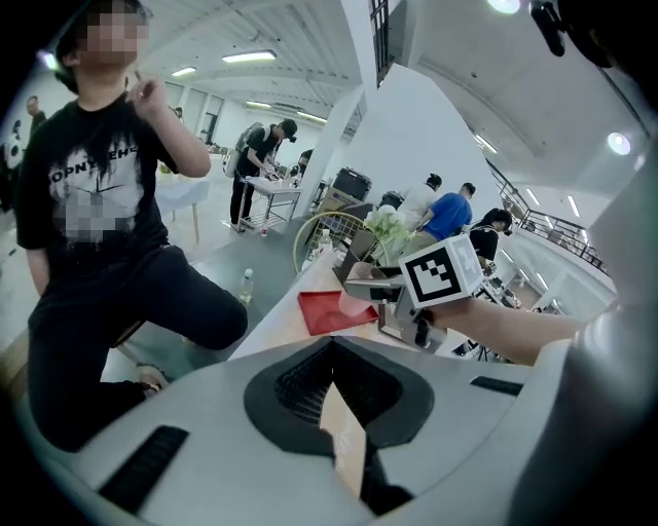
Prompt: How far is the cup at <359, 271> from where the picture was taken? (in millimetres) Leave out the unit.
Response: 302

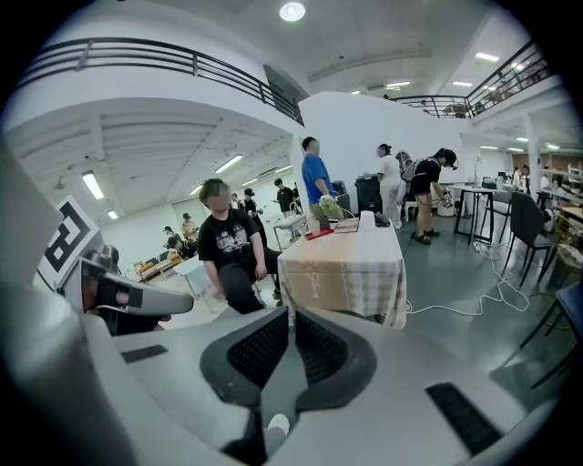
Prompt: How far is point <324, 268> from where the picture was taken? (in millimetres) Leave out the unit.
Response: 613

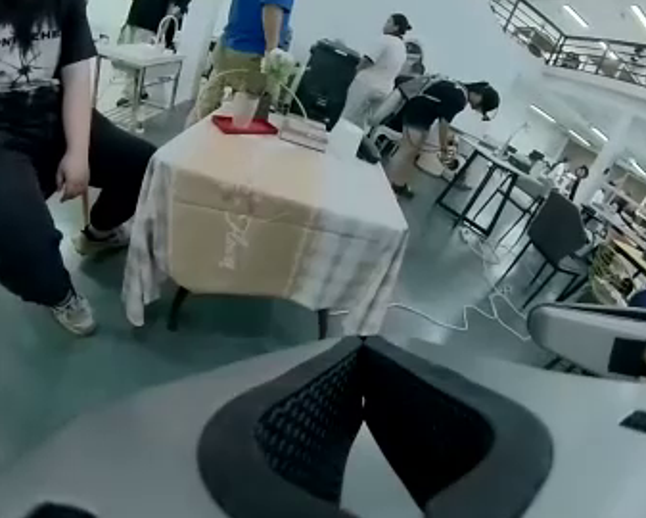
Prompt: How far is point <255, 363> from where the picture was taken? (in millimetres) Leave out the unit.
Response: 93

